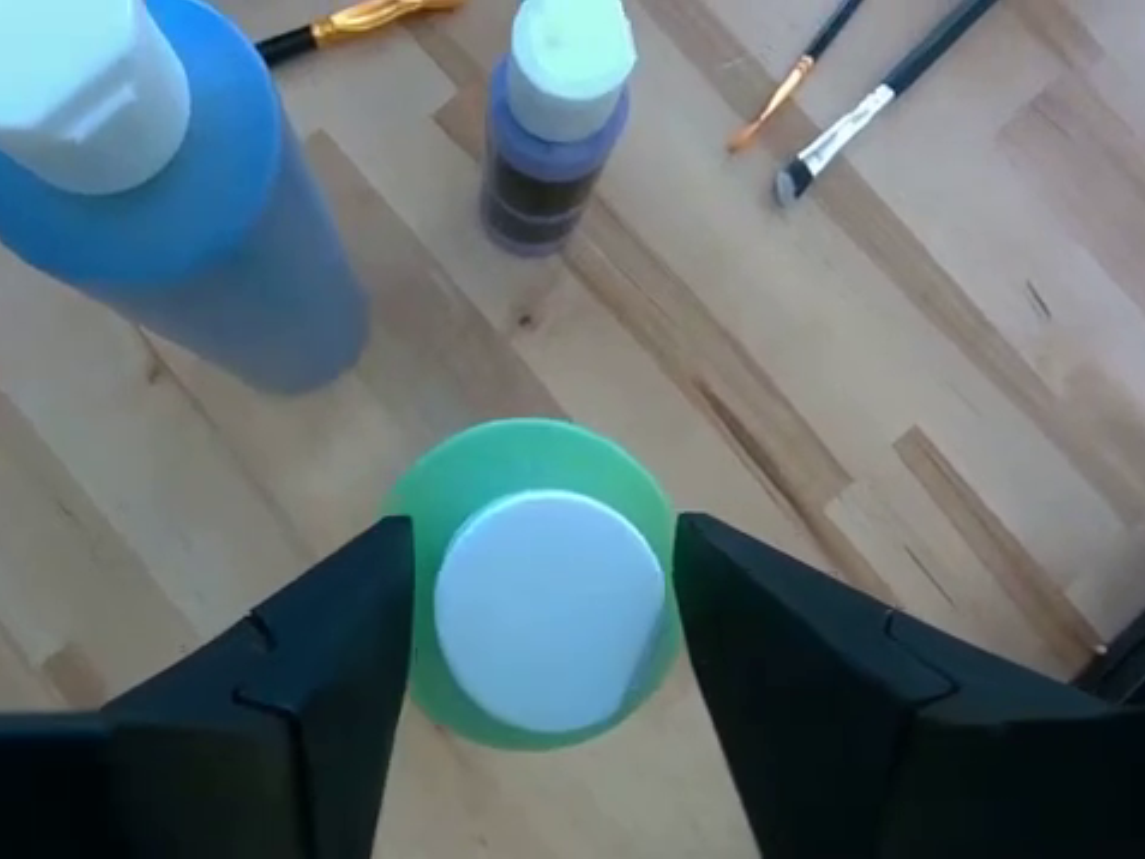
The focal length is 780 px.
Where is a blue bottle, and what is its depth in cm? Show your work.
Location: (138, 176)
Opposite edges: (4, 240), (284, 115)
Size in pixels = sqrt((284 - 4)^2 + (240 - 115)^2) = 307 px
Real size ≈ 4.6 cm
Depth = focal length * real size / size in pixels = 780 * 4.6 / 307 = 11.7 cm
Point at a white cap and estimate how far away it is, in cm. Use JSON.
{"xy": [51, 68], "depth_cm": 9.1}
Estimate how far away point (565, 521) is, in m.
0.095
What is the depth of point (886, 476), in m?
0.255
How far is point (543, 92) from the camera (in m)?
0.161
